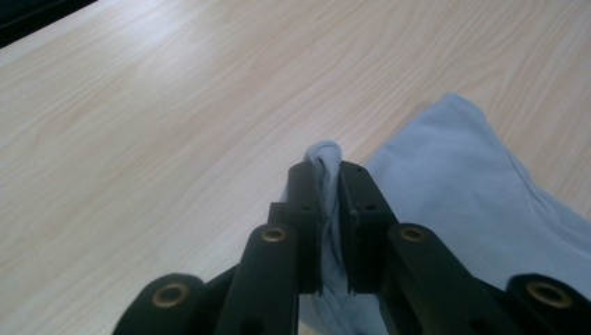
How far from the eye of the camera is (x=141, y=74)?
11.21 inches

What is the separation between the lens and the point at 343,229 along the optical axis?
8.9cm

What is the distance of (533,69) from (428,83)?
0.414 feet

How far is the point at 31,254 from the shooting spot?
0.216 metres

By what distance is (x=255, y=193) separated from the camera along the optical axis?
0.811ft

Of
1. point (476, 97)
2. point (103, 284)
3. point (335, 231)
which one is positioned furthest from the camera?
point (476, 97)

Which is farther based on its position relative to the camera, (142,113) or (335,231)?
(142,113)

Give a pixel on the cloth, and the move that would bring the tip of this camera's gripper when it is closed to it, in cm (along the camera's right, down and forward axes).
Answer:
(460,189), offset (13.1, 1.2, 14.4)

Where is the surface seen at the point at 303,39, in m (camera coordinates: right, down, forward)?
(0.010, -0.134, 0.317)

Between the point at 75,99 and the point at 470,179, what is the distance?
14.01 inches

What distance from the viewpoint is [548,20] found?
1.178ft

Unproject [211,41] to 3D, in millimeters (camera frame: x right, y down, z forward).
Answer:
(-85, -128, 307)

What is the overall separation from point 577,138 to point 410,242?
13.34 inches

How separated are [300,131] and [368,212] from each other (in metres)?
0.200

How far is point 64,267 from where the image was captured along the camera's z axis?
0.703 ft

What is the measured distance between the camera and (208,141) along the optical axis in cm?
26.2

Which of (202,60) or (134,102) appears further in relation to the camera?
(202,60)

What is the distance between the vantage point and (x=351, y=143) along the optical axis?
269 mm
